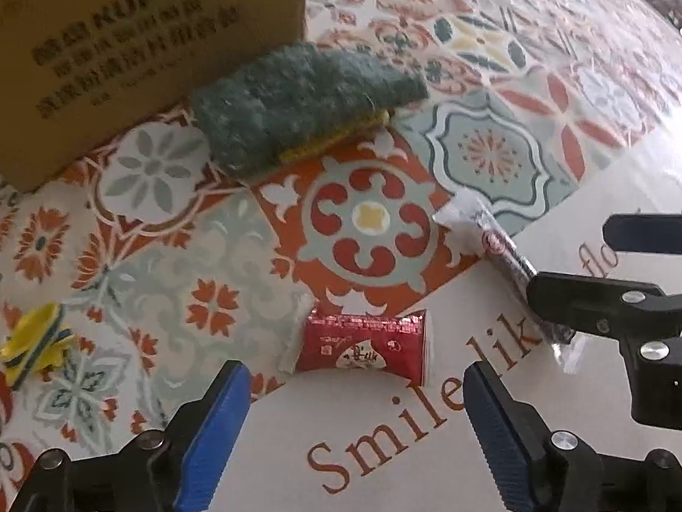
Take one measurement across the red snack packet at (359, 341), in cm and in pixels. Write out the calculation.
Physical span ≈ 5.6 cm
Endpoints: (299, 336), (427, 347)
Apparent span = √((427 − 299)² + (347 − 336)²) = 128 px
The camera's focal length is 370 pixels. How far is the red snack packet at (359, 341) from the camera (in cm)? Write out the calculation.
Depth = focal length × physical span / apparent span = 370 × 5.6 / 128 = 16.2 cm
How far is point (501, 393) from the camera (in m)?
0.094
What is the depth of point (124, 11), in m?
0.130
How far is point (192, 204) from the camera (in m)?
0.190
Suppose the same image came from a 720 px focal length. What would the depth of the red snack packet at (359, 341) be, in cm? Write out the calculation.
Depth = focal length × physical span / apparent span = 720 × 5.6 / 128 = 31.5 cm
